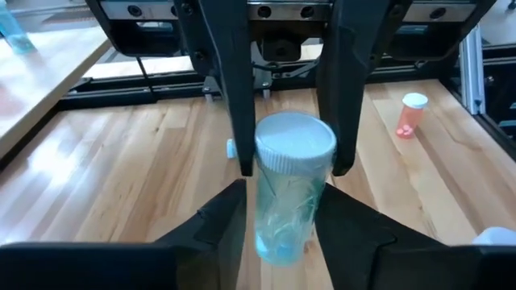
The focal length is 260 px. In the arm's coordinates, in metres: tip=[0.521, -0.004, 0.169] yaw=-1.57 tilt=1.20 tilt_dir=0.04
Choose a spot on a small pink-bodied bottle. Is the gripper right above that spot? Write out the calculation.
Small pink-bodied bottle: pixel (414, 100)
Spot straight below the gripper: (284, 192)
Gap right in the image ≈ 0.178 m
Gap up in the image ≈ 0.223 m
Image right, in the arm's axes = (cos(yaw), sin(yaw)) = (cos(-1.57), sin(-1.57)) = (0.001, -1.000)
Image up, in the arm's axes = (-sin(yaw), cos(yaw)) = (1.000, 0.001)
Move = gap right · image right + gap up · image up = 0.178 · (0.001, -1.000) + 0.223 · (1.000, 0.001) = (0.223, -0.178) m
New position = tip + move = (0.521, -0.004) + (0.223, -0.178) = (0.744, -0.182) m
Length of the move = √(0.223² + (-0.178)²) = 0.285 m
Lined up (within 0.02 m)? 0.285 ≥ 0.02, so no
